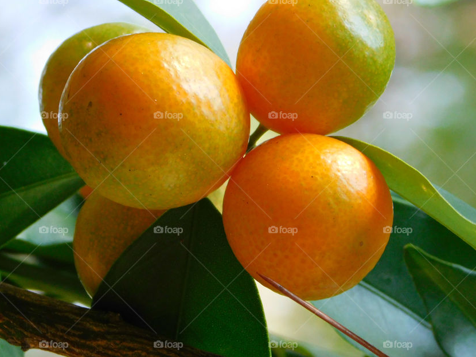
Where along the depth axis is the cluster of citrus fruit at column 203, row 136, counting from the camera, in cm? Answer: 12.0
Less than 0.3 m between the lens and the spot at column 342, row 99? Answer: Yes
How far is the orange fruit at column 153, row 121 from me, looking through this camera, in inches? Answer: 4.6
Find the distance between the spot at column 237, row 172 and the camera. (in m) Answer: 0.132
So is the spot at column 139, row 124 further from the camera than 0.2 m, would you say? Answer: No
